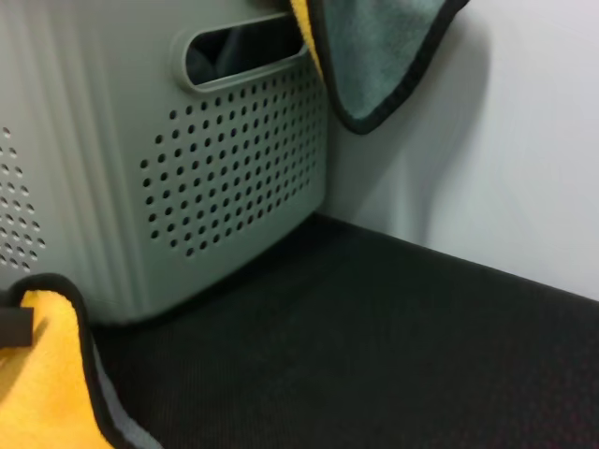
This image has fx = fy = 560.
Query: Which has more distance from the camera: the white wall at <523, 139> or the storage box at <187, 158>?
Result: white wall
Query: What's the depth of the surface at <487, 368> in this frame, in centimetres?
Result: 29.4
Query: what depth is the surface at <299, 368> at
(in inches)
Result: 11.7
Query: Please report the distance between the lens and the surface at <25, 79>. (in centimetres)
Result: 25.2
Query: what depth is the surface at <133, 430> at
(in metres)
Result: 0.256
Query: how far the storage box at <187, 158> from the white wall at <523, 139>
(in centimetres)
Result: 20.7
